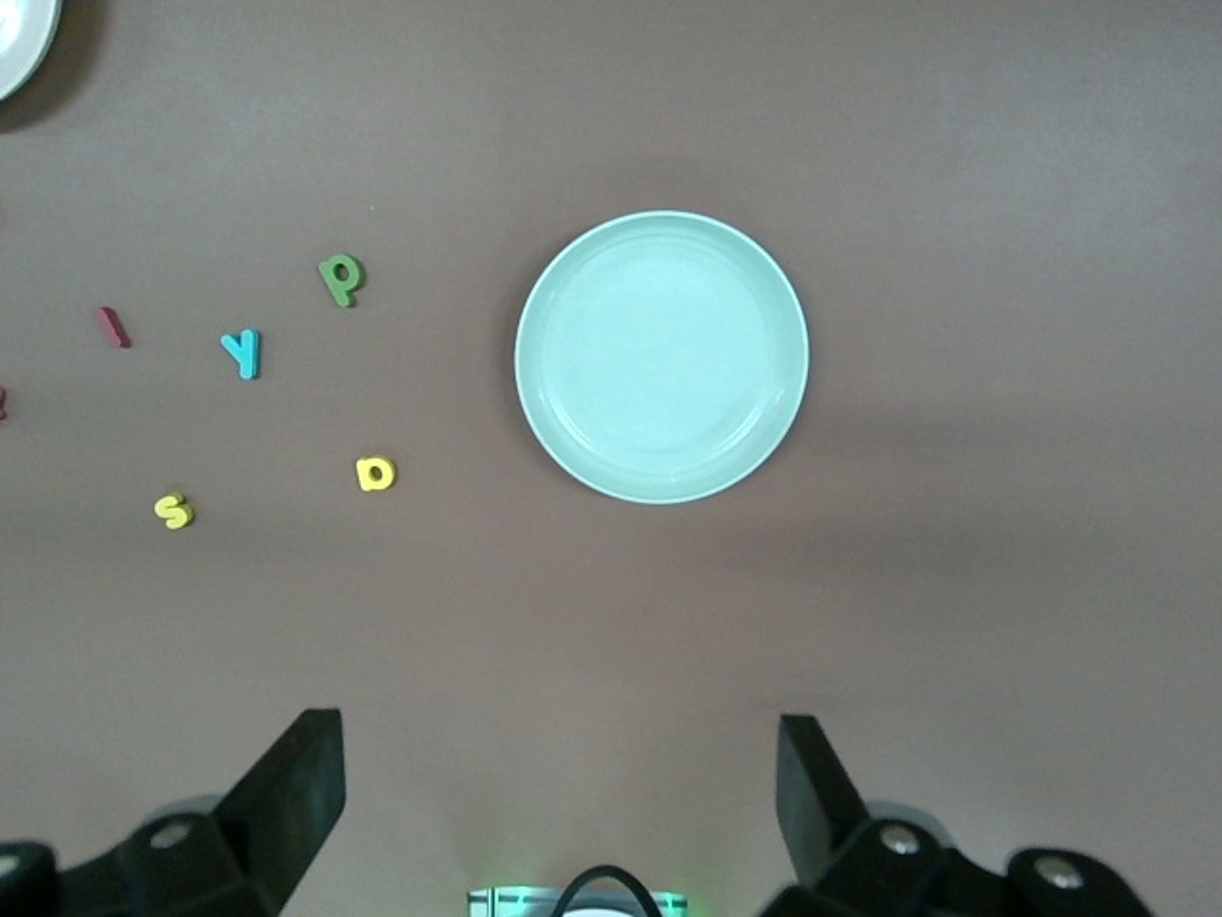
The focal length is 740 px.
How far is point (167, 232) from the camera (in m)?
0.495
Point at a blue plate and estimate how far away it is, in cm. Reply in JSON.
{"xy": [663, 354], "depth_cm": 51.7}
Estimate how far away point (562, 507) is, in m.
0.555
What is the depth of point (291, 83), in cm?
46.9
